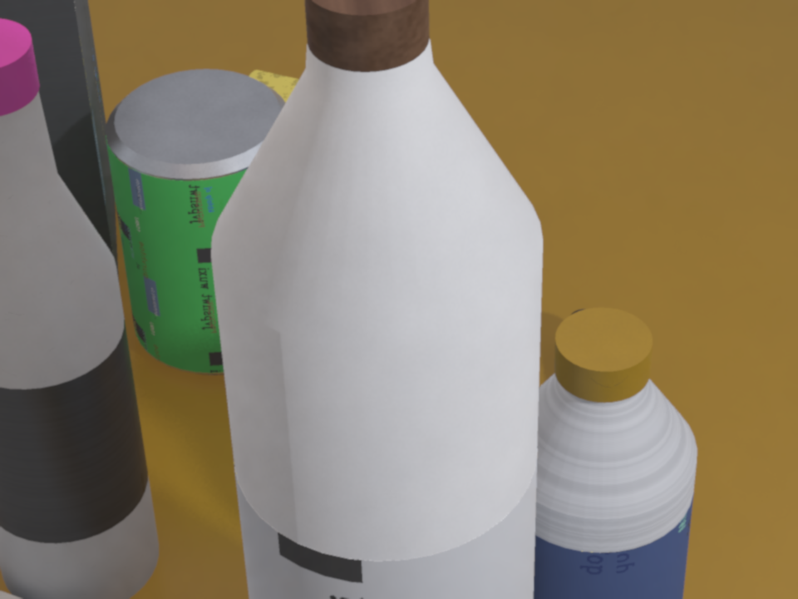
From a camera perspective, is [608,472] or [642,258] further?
[642,258]

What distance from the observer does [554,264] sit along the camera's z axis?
0.877 m

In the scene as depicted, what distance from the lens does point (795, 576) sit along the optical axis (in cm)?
73.3

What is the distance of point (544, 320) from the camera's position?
33.38 inches

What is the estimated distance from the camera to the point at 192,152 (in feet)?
2.497

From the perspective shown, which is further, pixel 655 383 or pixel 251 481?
pixel 655 383

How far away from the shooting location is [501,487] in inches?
21.19

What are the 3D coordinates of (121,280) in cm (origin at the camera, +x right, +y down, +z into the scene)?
(-12.4, -0.8, 87.6)

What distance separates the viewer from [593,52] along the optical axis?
3.304ft

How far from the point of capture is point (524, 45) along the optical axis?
1.014 metres

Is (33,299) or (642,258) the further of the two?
(642,258)

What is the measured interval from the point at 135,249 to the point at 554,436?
0.245 m

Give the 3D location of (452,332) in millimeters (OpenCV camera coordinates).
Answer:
(13, 8, 489)

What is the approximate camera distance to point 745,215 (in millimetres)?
901

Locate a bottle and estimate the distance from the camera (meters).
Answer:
[610,468], 0.609 meters

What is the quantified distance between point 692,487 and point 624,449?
0.117 feet

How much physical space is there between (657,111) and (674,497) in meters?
0.382

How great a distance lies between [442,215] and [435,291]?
1.9 cm
